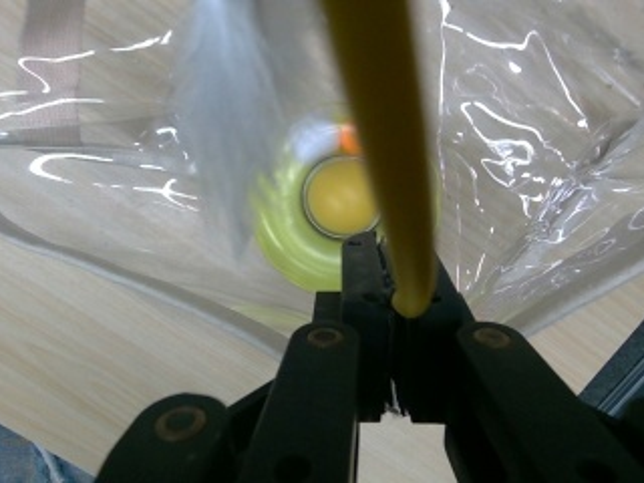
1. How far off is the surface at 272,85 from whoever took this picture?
about 273 millimetres
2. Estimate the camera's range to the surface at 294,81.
about 271 millimetres
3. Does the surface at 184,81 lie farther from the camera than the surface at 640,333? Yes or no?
no
